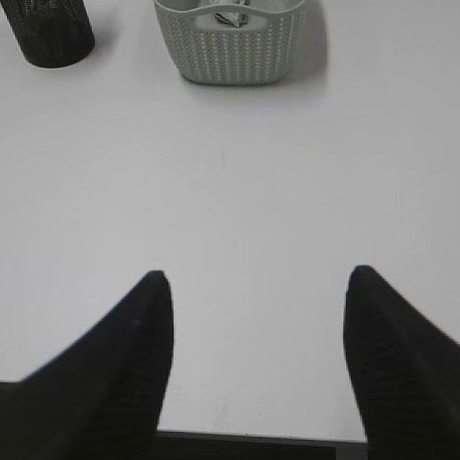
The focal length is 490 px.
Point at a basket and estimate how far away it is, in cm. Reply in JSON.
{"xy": [211, 51], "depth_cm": 46.9}
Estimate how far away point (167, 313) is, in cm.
11.2
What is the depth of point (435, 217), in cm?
41.2
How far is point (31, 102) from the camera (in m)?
0.50
